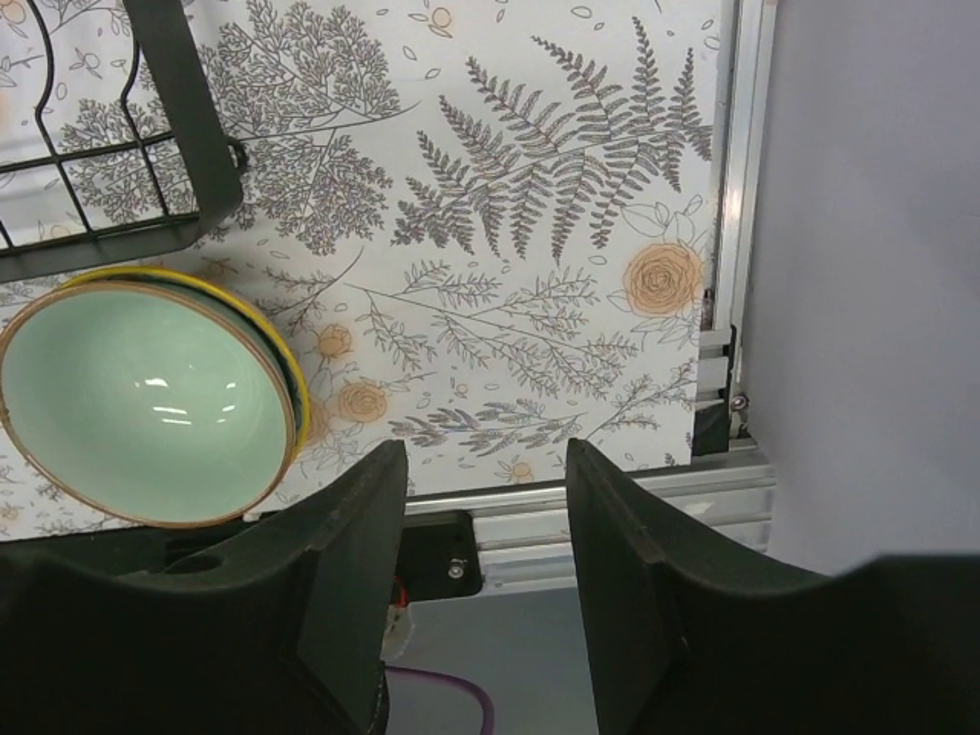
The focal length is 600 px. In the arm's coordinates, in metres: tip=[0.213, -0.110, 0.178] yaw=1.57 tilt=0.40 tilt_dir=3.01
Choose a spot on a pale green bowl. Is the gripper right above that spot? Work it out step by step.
Pale green bowl: pixel (141, 398)
Spot straight below the gripper: (471, 255)
Offset right in the picture ≈ -0.156 m
Offset up in the picture ≈ -0.053 m
Picture right, in the arm's axes = (cos(yaw), sin(yaw)) = (cos(1.57), sin(1.57)) = (0.001, 1.000)
Picture up, in the arm's axes = (-sin(yaw), cos(yaw)) = (-1.000, 0.001)
Move = offset right · picture right + offset up · picture up = -0.156 · (0.001, 1.000) + (-0.053) · (-1.000, 0.001) = (0.053, -0.156) m
Goal = tip + move = (0.213, -0.110) + (0.053, -0.156) = (0.266, -0.266) m
Length of the move = √(0.053² + (-0.156)²) = 0.165 m
Lined up (within 0.02 m)? 0.165 ≥ 0.02, so no
